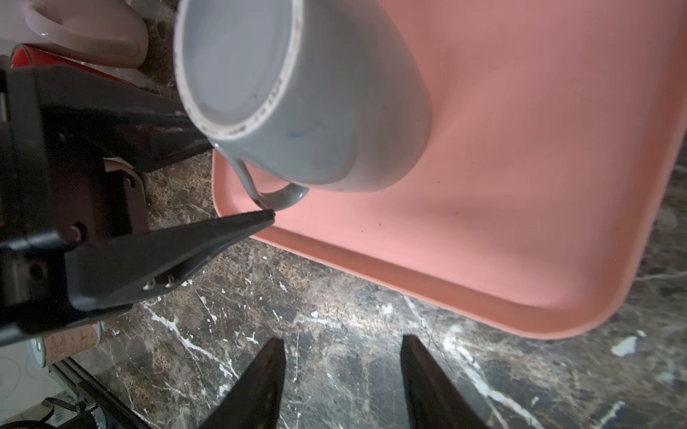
The gap from the gripper tips to the grey mug is around 9 centimeters.
Measured along the approach axis, the fingertips are short of the pink tray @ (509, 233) by 4 centimeters.
To point right at the pink tray, I need to shift 9 centimeters right and 2 centimeters up.
